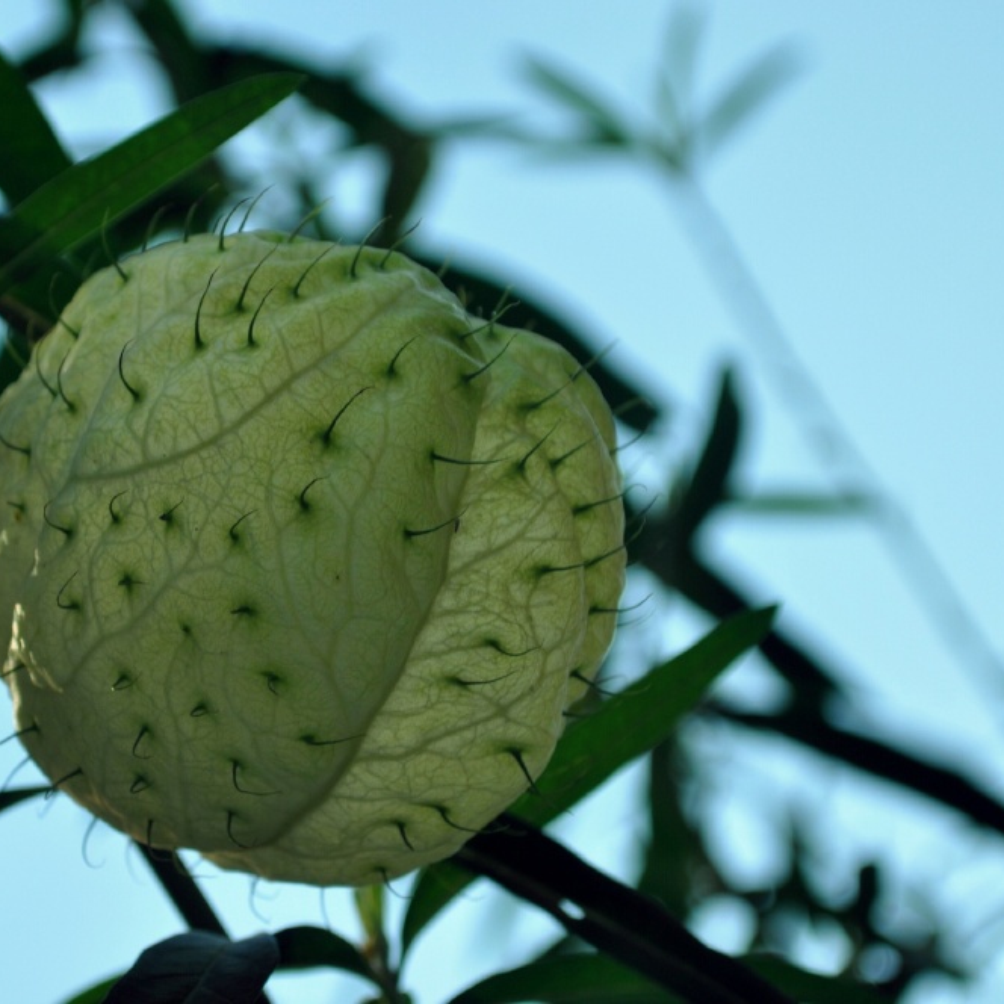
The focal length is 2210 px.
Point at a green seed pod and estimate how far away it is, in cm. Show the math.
Position in the image: (292, 555)
Edges: (20, 378), (560, 728)
Size in pixels = √((560 − 20)² + (728 − 378)²) = 644 px
True size ≈ 5.8 cm
Depth = focal length × true size ÷ size in pixels = 2210 × 5.8 ÷ 644 = 19.9 cm
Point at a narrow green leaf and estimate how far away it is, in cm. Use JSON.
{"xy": [94, 198], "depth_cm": 23.7}
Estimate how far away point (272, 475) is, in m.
0.194
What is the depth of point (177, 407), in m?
0.198
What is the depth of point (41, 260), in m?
0.241
